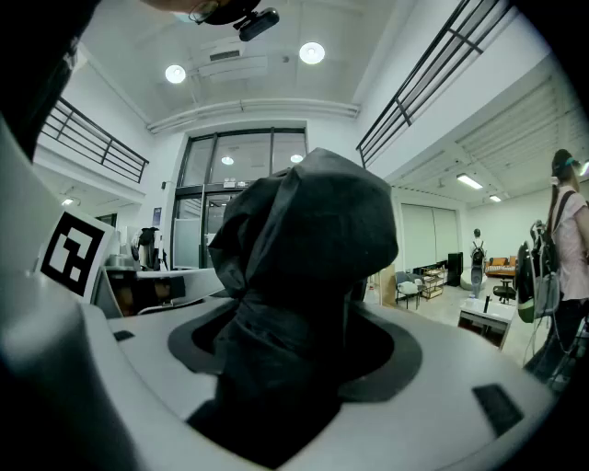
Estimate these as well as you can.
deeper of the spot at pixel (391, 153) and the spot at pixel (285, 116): spot at pixel (285, 116)
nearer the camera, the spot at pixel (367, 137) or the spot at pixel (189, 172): spot at pixel (367, 137)
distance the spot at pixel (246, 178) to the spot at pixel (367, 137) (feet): 10.0
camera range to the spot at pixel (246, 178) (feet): 10.5
